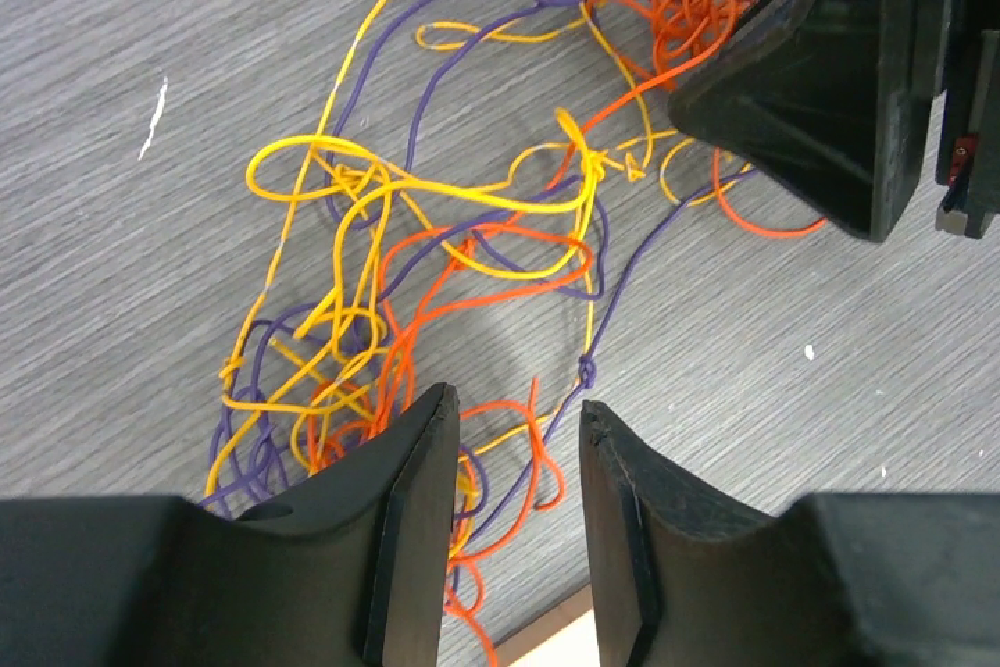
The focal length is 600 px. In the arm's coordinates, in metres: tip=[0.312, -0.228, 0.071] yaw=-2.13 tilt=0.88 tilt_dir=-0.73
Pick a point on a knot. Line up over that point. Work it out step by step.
Knot: pixel (585, 357)
Going straight down, the gripper lands at: (485, 386)
Gap right in the picture: about 0.036 m
Gap up in the picture: about 0.011 m
Picture right, in the arm's axes = (cos(yaw), sin(yaw)) = (cos(-2.13), sin(-2.13)) = (-0.531, -0.848)
Picture up, in the arm's axes = (-sin(yaw), cos(yaw)) = (0.848, -0.531)
Move = gap right * picture right + gap up * picture up = 0.036 * (-0.531, -0.848) + 0.011 * (0.848, -0.531) = (-0.010, -0.036) m
Goal = tip + move = (0.312, -0.228) + (-0.010, -0.036) = (0.302, -0.264) m
Length of the move = sqrt((-0.010)^2 + (-0.036)^2) = 0.037 m
Lined up already (within 0.02 m)? 0.037 >= 0.02, so no
